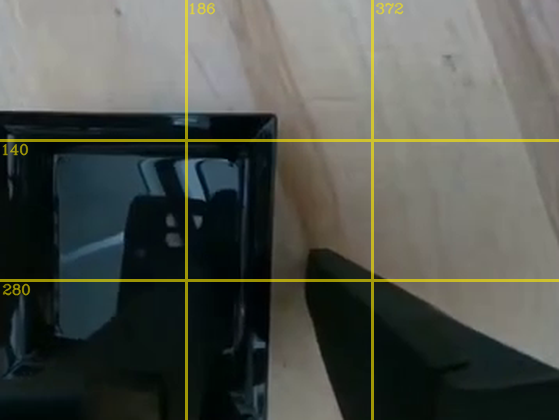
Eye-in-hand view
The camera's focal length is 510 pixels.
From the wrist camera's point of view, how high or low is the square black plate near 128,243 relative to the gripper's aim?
up by 0.7 cm
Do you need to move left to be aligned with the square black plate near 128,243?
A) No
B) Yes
B
